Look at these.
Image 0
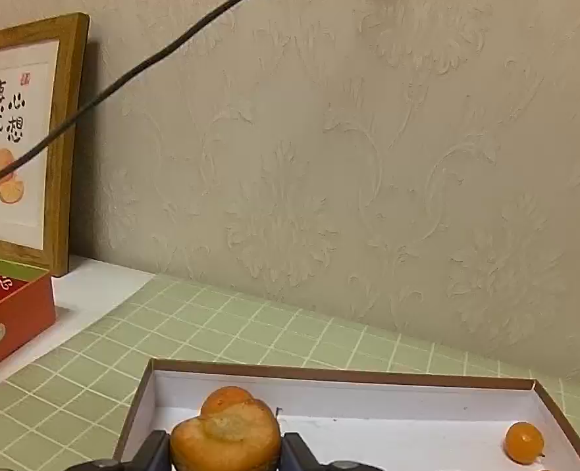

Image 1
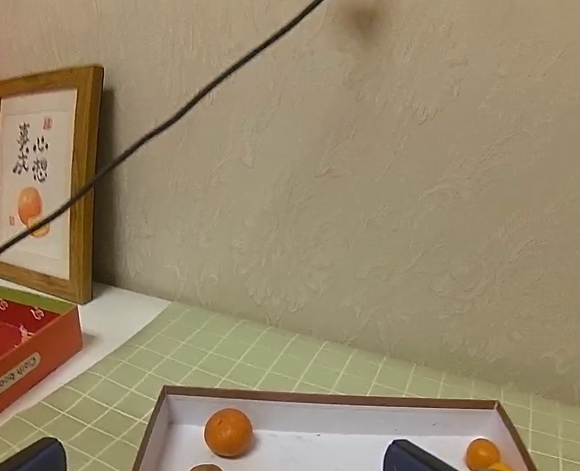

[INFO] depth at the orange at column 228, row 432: 0.393 m.
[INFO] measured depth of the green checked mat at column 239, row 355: 0.562 m.
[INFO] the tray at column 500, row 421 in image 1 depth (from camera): 0.422 m.
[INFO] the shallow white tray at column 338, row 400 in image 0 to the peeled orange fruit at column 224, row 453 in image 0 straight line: 0.257 m.
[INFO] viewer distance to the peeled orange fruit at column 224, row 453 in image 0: 0.130 m.
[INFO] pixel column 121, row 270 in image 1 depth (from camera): 0.742 m.
